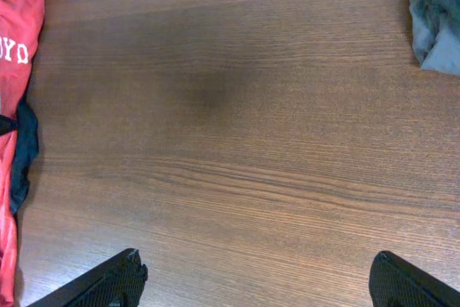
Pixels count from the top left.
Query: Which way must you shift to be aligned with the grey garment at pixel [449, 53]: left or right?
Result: Right.
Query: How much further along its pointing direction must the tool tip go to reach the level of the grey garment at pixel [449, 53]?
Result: 9.4 inches.
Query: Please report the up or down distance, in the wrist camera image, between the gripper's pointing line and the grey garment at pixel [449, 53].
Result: Up by 1.9 inches.
